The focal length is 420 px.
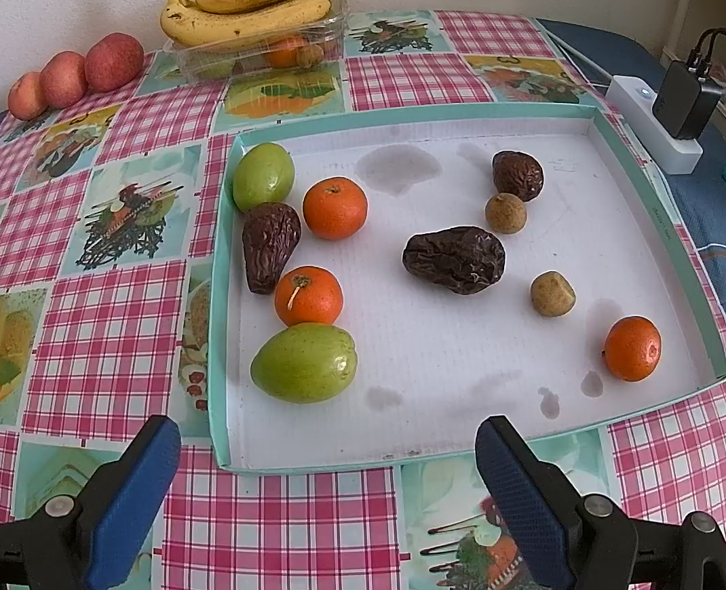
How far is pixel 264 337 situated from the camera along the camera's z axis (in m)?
0.227

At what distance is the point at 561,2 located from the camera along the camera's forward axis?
42.0cm

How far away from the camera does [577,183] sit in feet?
0.898

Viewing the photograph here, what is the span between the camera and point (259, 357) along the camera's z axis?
19.7 cm

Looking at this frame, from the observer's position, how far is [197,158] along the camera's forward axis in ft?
1.019

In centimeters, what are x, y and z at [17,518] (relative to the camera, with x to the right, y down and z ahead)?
(-21.7, 14.4, 16.8)

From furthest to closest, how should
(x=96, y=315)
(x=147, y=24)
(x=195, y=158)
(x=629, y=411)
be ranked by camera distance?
(x=147, y=24), (x=195, y=158), (x=96, y=315), (x=629, y=411)

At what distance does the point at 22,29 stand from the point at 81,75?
17.6cm

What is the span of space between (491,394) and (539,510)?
0.453ft

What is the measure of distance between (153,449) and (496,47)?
1.595ft

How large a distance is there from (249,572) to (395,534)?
75mm

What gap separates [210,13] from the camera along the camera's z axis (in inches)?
13.36

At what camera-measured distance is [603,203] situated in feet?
0.867

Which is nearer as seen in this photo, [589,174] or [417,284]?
[417,284]

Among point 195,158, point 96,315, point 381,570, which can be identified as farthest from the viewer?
point 195,158

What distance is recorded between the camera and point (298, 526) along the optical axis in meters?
0.179

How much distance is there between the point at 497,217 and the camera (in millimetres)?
242

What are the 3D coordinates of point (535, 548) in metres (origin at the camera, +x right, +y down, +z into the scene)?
(0.038, 0.052, 0.070)

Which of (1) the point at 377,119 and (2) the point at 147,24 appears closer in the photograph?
(1) the point at 377,119

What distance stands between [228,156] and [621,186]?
0.291 metres

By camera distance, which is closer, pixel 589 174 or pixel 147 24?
pixel 589 174

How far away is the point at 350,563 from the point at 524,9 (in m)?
0.623

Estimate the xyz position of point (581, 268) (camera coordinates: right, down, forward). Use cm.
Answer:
(14.0, -1.8, 24.0)
